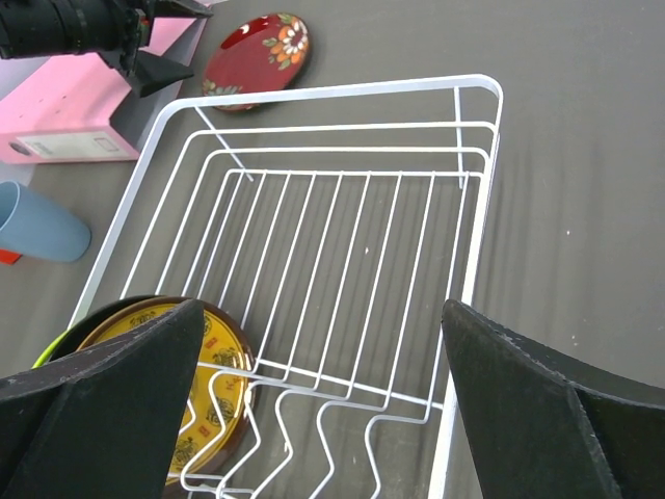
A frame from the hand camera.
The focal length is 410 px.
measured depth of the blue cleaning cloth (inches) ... Not in this picture
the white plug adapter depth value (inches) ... Can't see any white plug adapter
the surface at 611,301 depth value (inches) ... 12
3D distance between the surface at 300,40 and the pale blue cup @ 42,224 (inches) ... 15
